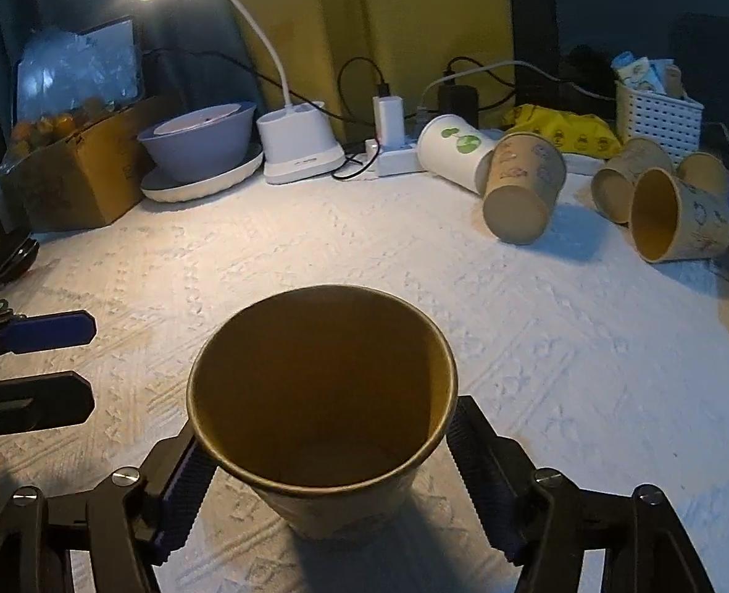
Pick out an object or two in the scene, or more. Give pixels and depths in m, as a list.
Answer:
- white desk lamp (298, 142): 0.448 m
- white textured tablecloth (557, 341): 0.198 m

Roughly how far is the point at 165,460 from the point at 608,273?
0.933 feet

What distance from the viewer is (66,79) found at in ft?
1.163

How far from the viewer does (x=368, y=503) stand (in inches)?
3.11

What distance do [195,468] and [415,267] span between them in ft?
0.700

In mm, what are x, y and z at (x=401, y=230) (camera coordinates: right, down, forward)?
(31, -55, 315)

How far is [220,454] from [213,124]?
1.323 ft

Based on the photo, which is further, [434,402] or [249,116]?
[249,116]

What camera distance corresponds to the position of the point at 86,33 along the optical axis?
0.359 meters

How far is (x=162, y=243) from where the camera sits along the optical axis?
1.129 feet

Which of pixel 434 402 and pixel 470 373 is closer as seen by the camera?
pixel 434 402

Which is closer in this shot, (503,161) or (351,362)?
(351,362)

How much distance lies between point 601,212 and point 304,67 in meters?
0.377

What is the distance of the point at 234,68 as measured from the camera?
432 mm

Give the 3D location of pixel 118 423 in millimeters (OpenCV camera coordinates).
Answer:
(-142, 74, 179)

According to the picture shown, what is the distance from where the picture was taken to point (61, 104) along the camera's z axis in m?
0.351

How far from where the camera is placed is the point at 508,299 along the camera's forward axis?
0.232 metres

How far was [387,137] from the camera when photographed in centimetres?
40.9
